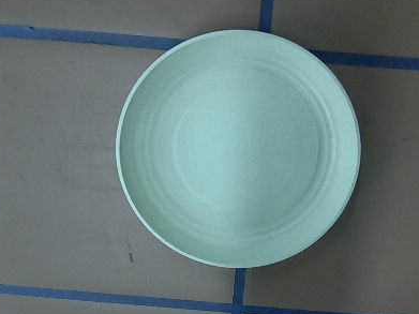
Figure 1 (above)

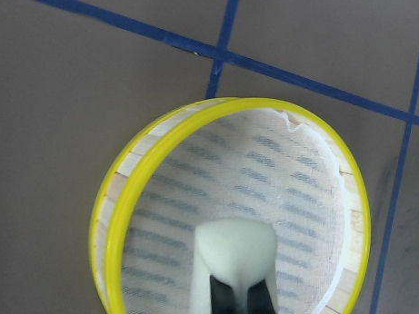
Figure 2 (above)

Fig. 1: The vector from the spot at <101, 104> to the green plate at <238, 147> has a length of 123 millimeters.
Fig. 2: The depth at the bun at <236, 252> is 154 millimeters.
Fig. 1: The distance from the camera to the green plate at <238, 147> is 427 millimeters.
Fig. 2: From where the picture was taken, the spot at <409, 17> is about 448 millimeters away.
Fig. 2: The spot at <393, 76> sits 444 millimeters from the camera.
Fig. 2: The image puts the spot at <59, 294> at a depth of 306 millimeters.
